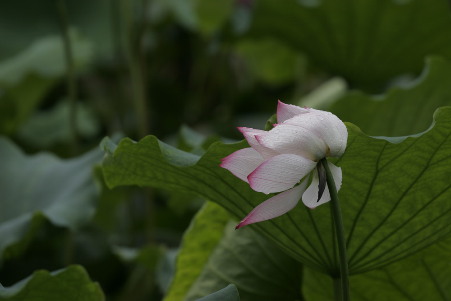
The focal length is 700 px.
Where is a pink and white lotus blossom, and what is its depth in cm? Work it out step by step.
Location: (289, 160)
Edges: (237, 226), (336, 116)
Size in the image = √((336 − 237)² + (226 − 116)²) = 148 px
True size ≈ 14.4 cm
Distance = focal length × true size ÷ size in the image = 700 × 14.4 ÷ 148 = 68.1 cm
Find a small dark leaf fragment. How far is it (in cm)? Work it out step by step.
Location: (321, 179)
Edges: (319, 201), (320, 161)
Size in the image = √((320 − 319)² + (201 − 161)²) = 40 px
True size ≈ 3.9 cm
Distance = focal length × true size ÷ size in the image = 700 × 3.9 ÷ 40 = 68.2 cm
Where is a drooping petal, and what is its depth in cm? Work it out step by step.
Location: (275, 206)
Edges: (235, 228), (307, 182)
Size in the image = √((307 − 235)² + (228 − 182)²) = 85 px
True size ≈ 8.4 cm
Distance = focal length × true size ÷ size in the image = 700 × 8.4 ÷ 85 = 69.2 cm
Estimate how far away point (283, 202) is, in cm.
68.4
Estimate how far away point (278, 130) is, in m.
0.672
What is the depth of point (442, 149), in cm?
76.3
